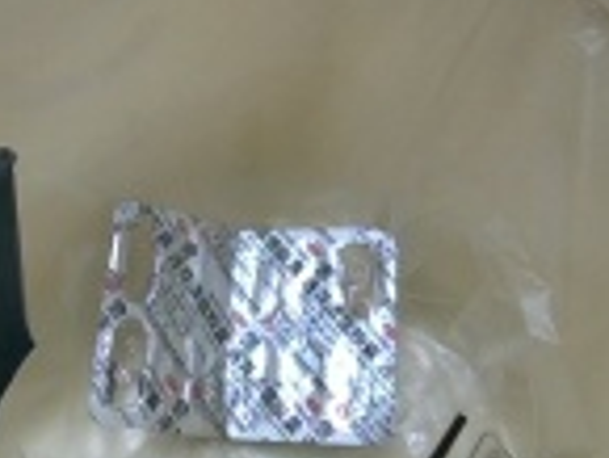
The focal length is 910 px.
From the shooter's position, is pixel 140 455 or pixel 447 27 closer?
pixel 447 27

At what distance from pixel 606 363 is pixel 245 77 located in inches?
4.30

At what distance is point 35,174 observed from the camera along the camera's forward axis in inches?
8.31

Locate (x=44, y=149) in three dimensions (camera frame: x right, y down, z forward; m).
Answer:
(-0.060, -0.018, 0.207)

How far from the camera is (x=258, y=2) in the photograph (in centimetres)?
21.1

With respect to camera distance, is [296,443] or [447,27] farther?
[296,443]

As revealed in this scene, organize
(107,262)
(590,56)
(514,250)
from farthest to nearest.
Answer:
1. (107,262)
2. (514,250)
3. (590,56)

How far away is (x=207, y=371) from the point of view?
243mm

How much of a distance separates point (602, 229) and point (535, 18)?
47 mm

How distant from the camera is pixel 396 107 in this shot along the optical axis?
22.2 centimetres

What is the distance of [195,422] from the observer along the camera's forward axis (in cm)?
24.1

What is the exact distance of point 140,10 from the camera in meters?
0.20

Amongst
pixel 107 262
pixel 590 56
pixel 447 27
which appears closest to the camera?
pixel 590 56

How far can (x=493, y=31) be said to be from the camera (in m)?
0.19

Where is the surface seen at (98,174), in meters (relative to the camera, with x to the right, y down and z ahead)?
(-0.051, -0.014, 0.225)

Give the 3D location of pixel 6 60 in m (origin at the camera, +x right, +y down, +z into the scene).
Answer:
(-0.060, -0.034, 0.179)

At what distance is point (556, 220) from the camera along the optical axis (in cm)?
20.1

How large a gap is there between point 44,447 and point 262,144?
9.8cm

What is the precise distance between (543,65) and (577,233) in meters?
0.04

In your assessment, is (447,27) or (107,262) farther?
(107,262)

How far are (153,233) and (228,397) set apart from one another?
0.05 metres

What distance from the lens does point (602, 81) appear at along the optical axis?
17.1 cm

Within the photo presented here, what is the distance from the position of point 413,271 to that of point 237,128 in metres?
0.06
